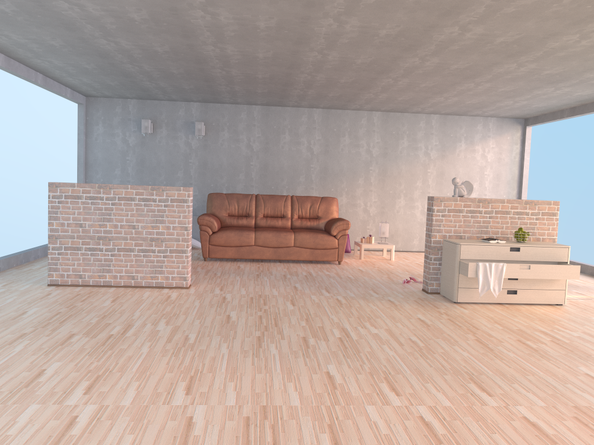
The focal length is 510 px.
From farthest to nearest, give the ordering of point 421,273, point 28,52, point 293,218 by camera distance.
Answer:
point 293,218
point 421,273
point 28,52

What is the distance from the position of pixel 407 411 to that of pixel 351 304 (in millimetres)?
2343

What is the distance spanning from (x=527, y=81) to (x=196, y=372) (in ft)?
17.4

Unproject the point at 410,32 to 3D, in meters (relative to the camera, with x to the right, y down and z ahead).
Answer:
(0.98, -1.64, 4.44)

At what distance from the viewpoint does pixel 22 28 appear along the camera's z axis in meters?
4.76

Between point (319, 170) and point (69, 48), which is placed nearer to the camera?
point (69, 48)

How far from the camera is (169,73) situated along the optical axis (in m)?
6.49

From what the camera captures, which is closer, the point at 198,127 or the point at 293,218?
the point at 293,218

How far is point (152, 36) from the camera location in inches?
191

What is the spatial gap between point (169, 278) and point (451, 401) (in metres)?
3.39

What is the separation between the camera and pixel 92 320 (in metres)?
4.03

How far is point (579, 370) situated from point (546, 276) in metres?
1.81

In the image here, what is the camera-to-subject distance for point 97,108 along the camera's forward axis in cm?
866

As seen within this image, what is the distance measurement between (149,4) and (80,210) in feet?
7.36

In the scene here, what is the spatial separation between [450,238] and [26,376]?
13.8ft

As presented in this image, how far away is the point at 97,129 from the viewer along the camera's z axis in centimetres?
868

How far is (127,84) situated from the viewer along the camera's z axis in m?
7.35

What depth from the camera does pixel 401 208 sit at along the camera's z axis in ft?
30.2

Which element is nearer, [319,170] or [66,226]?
[66,226]

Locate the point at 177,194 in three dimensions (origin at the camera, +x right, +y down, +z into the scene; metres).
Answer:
(-1.23, -0.28, 5.27)

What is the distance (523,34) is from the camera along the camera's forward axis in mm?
4366

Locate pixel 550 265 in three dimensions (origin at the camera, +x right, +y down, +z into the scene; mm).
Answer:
(2442, 410, 4950)

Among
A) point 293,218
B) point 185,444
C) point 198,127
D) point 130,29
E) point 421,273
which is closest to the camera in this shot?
point 185,444
